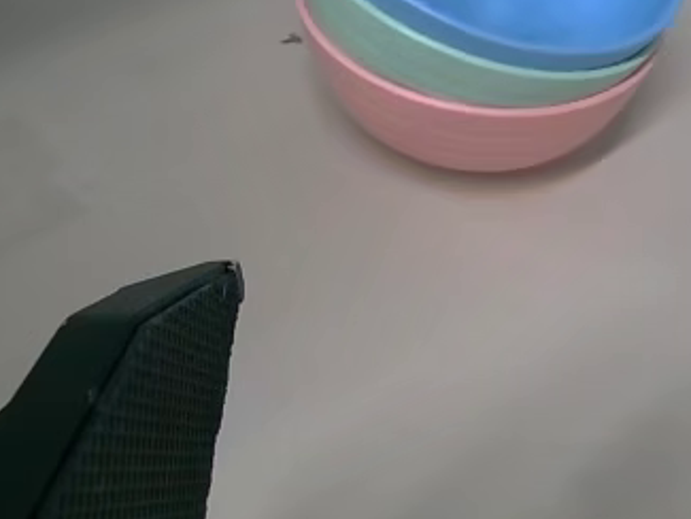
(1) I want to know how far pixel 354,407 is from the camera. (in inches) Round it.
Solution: 10in
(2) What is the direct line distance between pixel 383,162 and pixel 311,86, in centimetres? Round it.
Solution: 5cm
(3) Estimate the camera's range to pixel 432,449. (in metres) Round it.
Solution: 0.24m
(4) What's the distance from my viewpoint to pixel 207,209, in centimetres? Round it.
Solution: 30cm
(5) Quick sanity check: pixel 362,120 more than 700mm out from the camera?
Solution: no
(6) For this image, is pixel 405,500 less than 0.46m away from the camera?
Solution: yes
